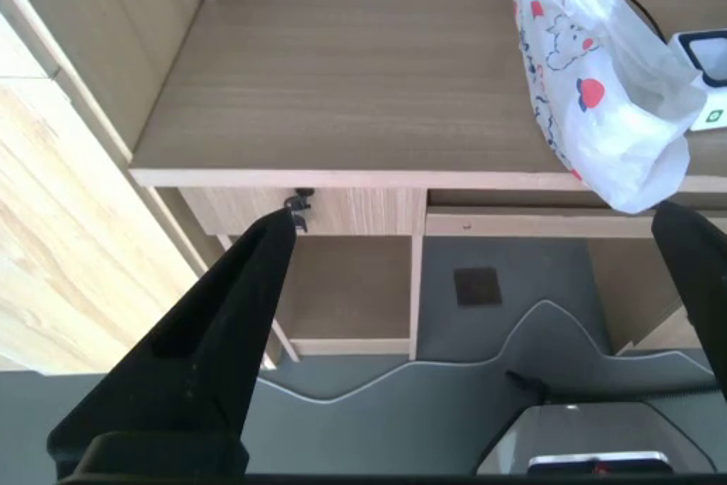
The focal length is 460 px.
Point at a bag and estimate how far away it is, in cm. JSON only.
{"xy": [618, 103], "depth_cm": 39.5}
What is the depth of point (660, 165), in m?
0.475
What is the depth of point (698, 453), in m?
0.890
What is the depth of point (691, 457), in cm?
87.2
